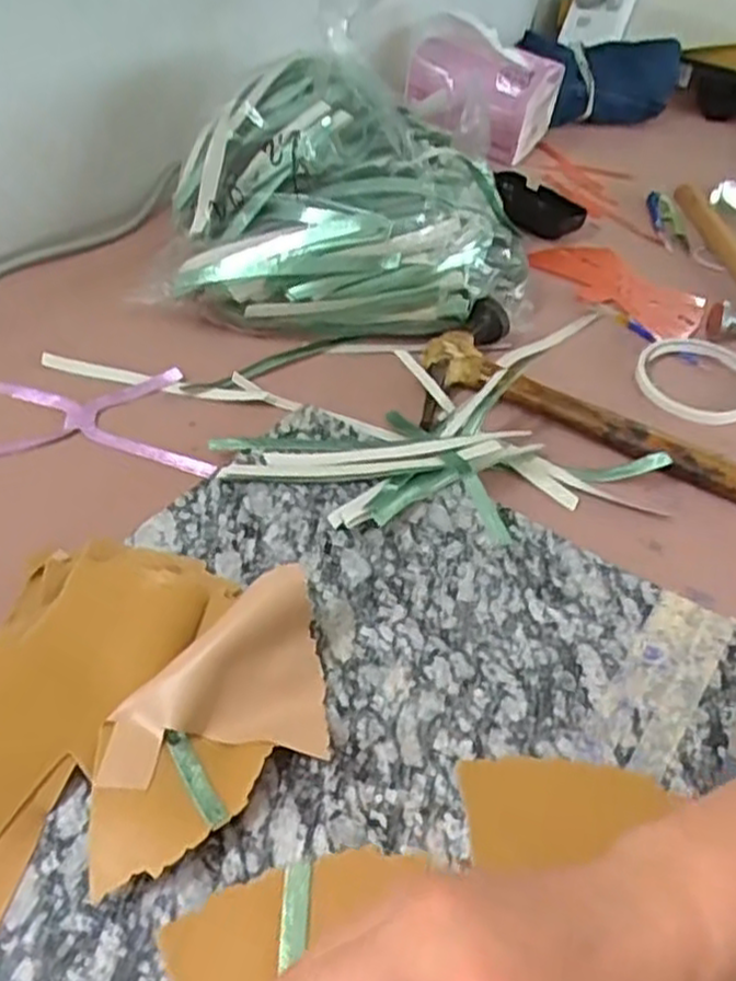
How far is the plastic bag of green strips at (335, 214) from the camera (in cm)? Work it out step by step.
Edge pixels: (144, 292), (525, 292)
Physical size: about 27.9 cm
Size in the image = 525 - 144 = 381 px
Focal length: about 790 px
Depth = focal length * physical size / size in the image = 790 * 27.9 / 381 = 57.9 cm
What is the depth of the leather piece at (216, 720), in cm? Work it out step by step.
Edge pixels: (296, 566), (93, 900)
Physical size: about 16.2 cm
Size in the image = sqrt((296 - 93)^2 + (900 - 566)^2) = 391 px
Depth = focal length * physical size / size in the image = 790 * 16.2 / 391 = 32.7 cm
